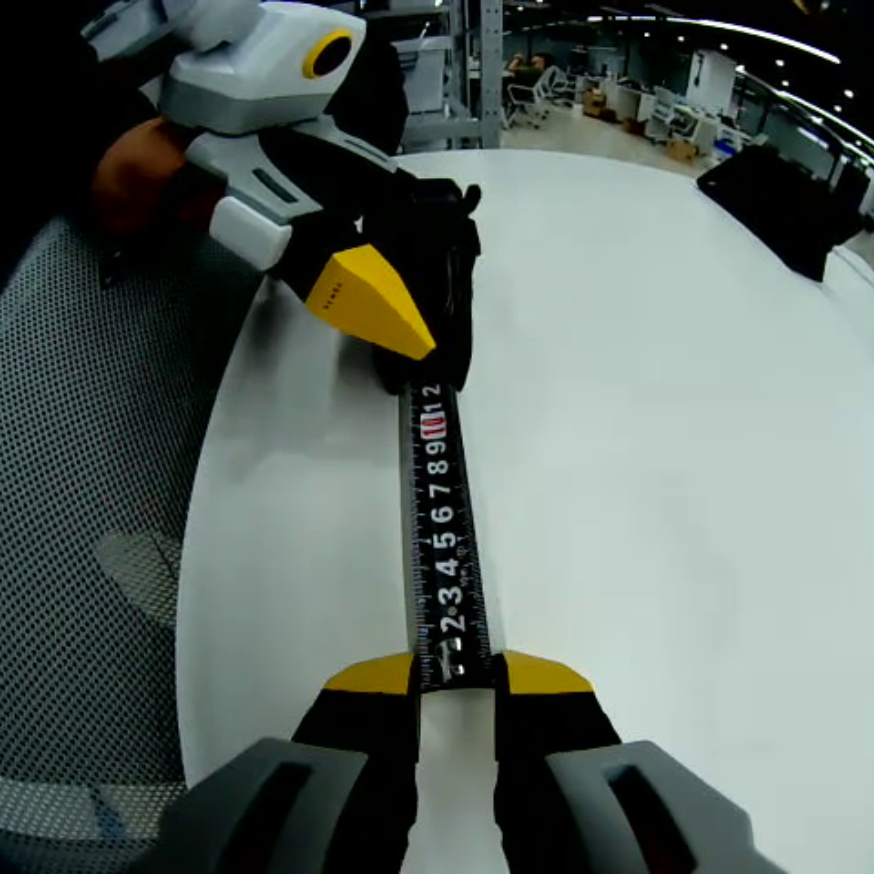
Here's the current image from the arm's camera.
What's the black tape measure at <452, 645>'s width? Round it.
2 cm
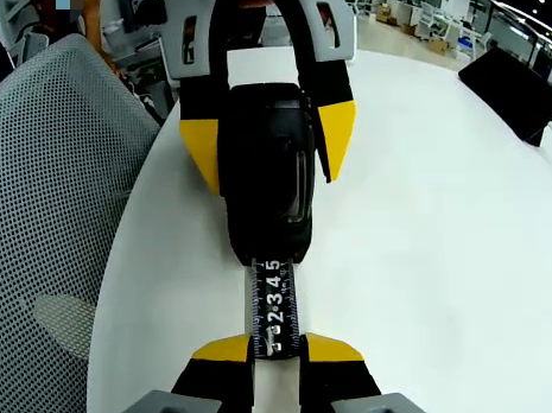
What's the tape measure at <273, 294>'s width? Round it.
2 cm
